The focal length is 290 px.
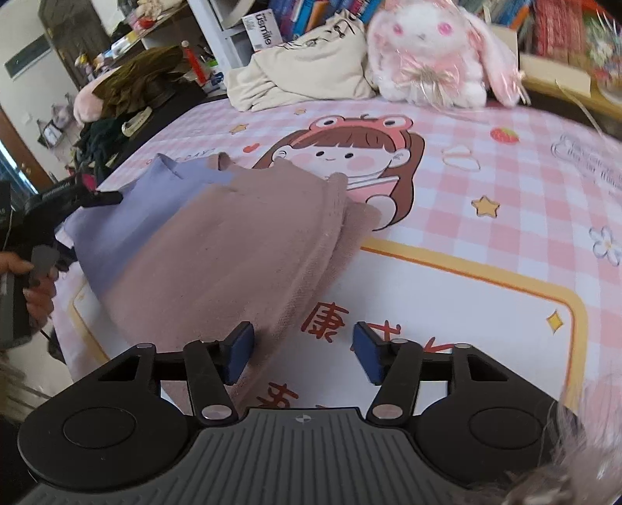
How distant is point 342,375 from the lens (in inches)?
6.46

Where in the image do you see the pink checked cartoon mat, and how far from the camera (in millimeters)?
[486, 241], 187 millimeters

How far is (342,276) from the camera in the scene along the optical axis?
0.209 metres

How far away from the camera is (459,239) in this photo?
19.7cm

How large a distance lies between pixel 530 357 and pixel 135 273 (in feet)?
1.061

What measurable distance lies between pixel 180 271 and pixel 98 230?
0.197 meters

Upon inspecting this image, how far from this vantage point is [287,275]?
0.628 ft

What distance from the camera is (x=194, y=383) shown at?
0.067 m

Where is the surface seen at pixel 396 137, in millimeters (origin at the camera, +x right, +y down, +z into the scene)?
(112, -142, 305)

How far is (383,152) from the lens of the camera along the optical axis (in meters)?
0.293

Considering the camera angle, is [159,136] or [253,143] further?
[159,136]

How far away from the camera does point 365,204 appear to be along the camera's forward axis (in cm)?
22.9

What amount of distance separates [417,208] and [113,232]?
34.0 cm

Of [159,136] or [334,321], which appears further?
[159,136]

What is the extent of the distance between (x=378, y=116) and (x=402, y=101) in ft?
0.190

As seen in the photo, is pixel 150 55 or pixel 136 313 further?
pixel 150 55

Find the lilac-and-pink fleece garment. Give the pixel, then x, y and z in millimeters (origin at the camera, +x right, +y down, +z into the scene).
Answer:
(218, 241), at (-68, -15, 235)

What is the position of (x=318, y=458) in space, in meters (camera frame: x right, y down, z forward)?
(0.003, 0.036, 0.044)

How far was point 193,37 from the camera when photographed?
69.1 cm
